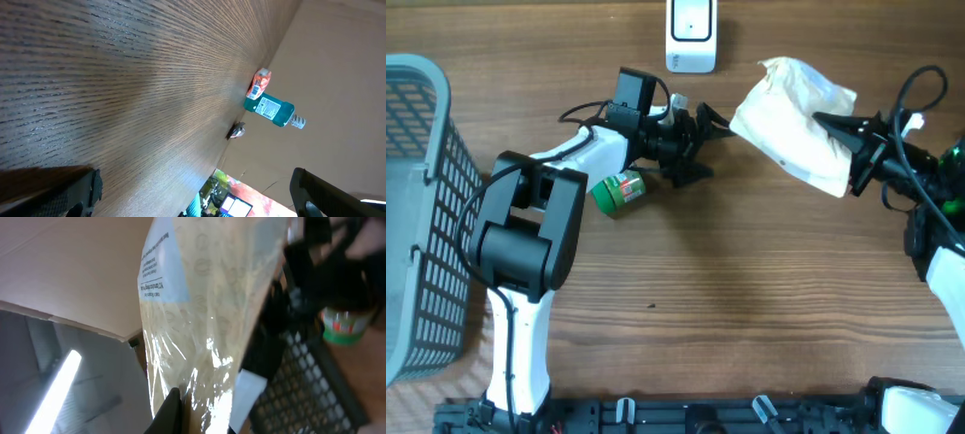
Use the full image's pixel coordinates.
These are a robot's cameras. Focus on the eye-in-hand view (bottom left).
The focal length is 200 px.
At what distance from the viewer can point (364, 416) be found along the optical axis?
0.45 m

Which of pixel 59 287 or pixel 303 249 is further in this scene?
pixel 59 287

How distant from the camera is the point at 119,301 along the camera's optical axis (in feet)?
2.62

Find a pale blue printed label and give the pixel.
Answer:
[160,277]

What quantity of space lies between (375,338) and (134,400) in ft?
8.65

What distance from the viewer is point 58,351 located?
210.5 cm

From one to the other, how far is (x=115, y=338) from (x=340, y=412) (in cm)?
104.8

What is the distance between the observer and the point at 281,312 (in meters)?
0.30

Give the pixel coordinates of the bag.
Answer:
[205, 307]

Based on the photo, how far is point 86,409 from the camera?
2.13 m

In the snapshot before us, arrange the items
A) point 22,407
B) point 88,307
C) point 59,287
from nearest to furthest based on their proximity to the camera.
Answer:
point 59,287 < point 88,307 < point 22,407

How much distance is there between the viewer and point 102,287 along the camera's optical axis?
0.68 meters

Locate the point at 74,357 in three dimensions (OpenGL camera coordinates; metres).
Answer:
(-1.163, -0.326, -1.936)

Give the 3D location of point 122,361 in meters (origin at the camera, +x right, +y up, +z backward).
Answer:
(-0.948, -0.508, -2.681)

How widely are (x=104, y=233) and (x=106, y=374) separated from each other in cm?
245.0

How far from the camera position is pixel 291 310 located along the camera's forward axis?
0.918 ft

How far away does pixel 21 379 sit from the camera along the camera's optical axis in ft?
5.61

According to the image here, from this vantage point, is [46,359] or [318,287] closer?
[318,287]

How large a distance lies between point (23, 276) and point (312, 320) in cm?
67.0
